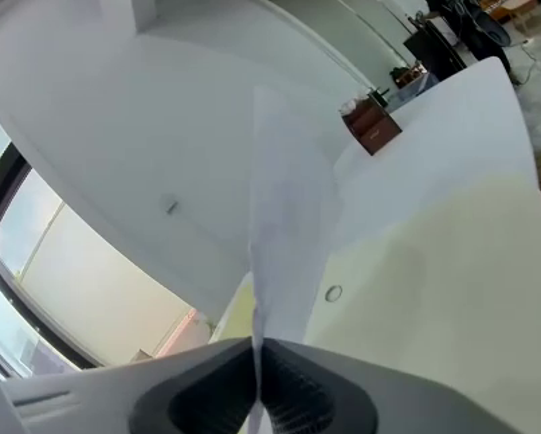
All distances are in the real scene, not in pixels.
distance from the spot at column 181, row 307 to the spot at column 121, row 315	460 millimetres
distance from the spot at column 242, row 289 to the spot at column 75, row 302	1552 millimetres
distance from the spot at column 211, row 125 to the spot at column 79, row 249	1262 millimetres
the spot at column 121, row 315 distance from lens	1135 millimetres
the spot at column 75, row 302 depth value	1031 millimetres
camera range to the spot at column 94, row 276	1112 millimetres
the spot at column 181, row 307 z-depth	1282 millimetres
